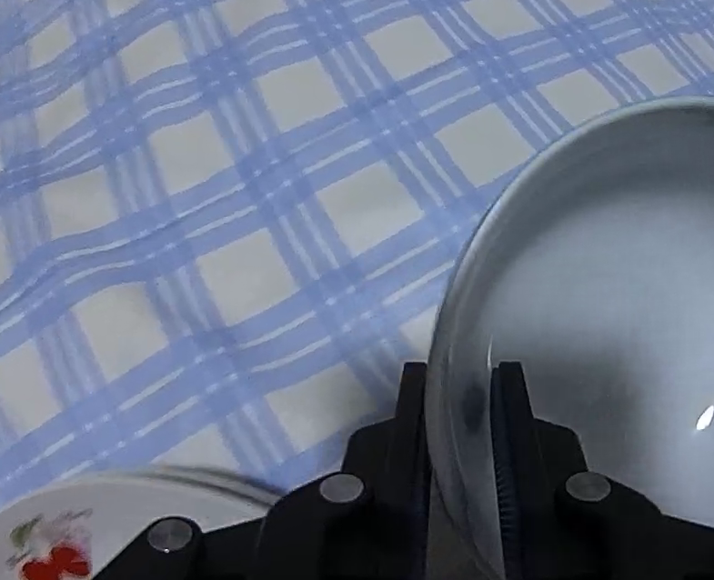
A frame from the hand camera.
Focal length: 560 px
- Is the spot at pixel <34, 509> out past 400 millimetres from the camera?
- no
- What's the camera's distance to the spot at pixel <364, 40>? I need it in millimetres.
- 221 millimetres, roughly.
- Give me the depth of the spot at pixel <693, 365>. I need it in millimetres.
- Maybe 127 millimetres.
